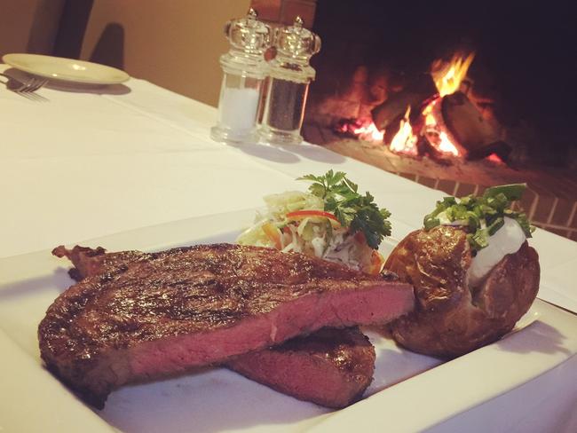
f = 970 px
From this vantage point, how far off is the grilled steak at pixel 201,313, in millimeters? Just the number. 443
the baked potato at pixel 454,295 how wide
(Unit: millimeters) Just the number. 82
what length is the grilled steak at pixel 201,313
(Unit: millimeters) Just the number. 171
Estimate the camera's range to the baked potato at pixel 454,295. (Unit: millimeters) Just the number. 510
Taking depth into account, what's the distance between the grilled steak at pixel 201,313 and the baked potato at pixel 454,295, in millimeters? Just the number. 144
